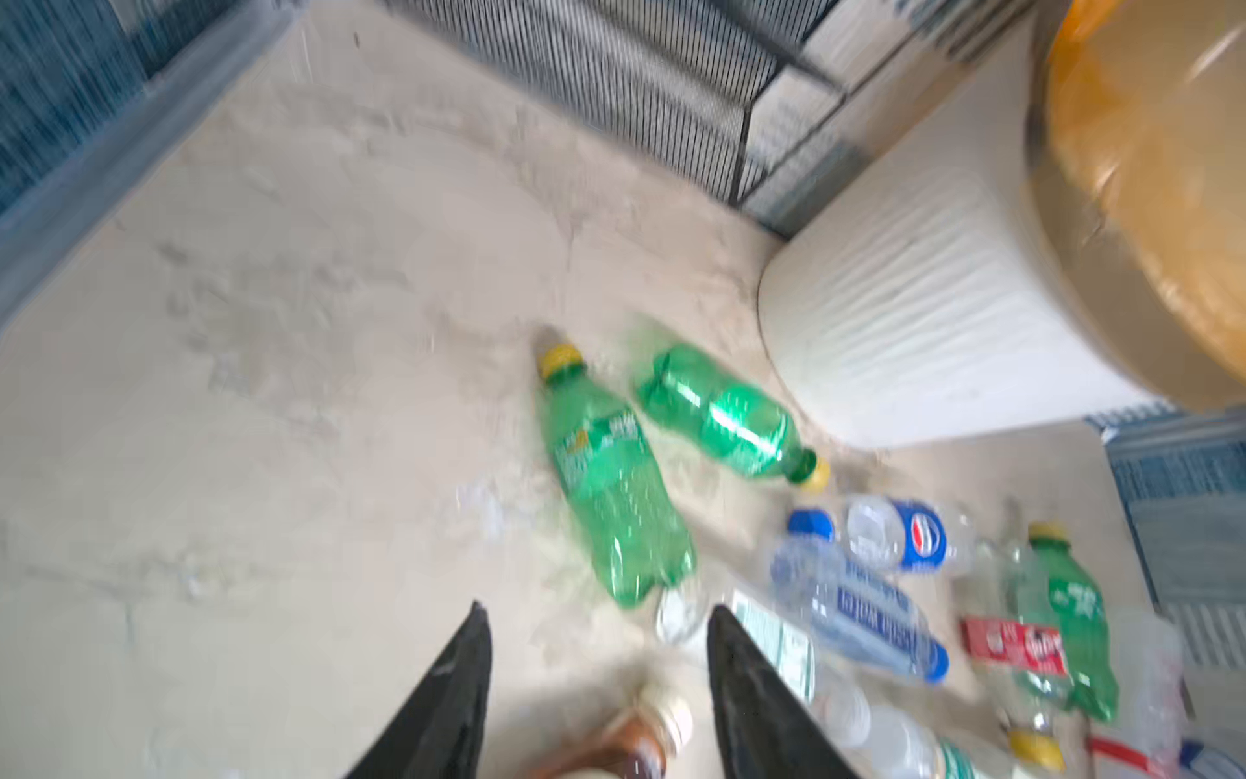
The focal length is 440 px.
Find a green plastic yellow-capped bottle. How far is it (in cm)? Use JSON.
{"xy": [694, 398], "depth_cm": 30.1}
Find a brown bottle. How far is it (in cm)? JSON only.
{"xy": [629, 750], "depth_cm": 23.4}
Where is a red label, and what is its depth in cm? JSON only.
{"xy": [1006, 642], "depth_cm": 37.1}
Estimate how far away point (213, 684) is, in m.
0.201
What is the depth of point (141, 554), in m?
0.206
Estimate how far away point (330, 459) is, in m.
0.249
